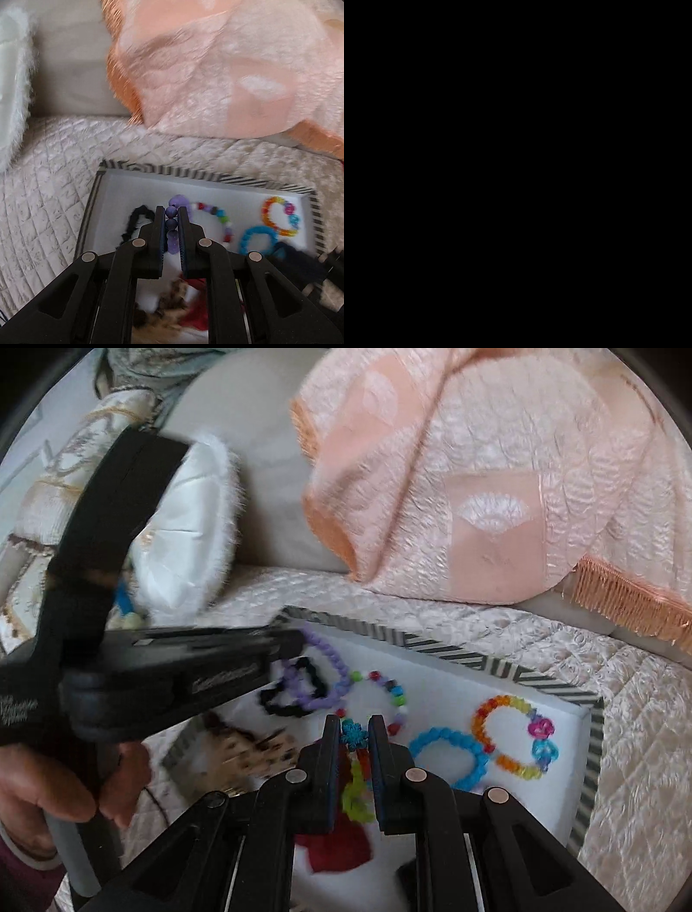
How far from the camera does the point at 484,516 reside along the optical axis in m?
0.197

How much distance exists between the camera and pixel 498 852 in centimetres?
4.2

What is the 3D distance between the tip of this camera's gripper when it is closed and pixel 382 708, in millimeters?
96

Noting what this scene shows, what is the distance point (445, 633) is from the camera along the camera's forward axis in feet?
0.872

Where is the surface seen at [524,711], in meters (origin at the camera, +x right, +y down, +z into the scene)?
(0.143, 0.045, 0.180)

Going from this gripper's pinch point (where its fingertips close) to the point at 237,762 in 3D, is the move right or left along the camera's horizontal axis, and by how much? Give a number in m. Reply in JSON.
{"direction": "left", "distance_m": 0.074}

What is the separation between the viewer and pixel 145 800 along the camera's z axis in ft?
0.695

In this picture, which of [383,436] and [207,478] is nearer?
[383,436]

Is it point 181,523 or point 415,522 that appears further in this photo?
point 181,523

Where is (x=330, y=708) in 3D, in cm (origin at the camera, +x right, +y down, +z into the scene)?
(-1.7, 4.6, 23.5)

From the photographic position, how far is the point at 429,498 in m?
0.233

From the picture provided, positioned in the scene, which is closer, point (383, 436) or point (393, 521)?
point (383, 436)

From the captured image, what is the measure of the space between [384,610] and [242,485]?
339 mm

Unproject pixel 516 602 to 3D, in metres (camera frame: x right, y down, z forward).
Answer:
(0.178, -0.056, 0.239)

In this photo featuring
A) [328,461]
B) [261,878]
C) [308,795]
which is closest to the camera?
[261,878]

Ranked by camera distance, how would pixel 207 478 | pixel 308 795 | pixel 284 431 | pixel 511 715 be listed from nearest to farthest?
pixel 308 795 < pixel 511 715 < pixel 284 431 < pixel 207 478

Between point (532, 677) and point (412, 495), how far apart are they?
212mm

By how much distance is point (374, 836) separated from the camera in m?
0.157

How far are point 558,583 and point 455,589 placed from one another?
11.2 cm

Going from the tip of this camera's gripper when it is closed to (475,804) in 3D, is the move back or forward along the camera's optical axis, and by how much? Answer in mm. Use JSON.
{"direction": "back", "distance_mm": 65}

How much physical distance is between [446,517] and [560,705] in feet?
0.671

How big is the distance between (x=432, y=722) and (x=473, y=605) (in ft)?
0.513

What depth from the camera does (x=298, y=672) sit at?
26.3 cm

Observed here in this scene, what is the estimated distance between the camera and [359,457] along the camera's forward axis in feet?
0.713

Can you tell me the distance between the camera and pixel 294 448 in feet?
0.965

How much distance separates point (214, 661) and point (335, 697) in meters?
0.173

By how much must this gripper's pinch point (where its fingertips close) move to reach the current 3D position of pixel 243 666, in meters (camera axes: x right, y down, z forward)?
(-0.037, -0.033, -0.044)
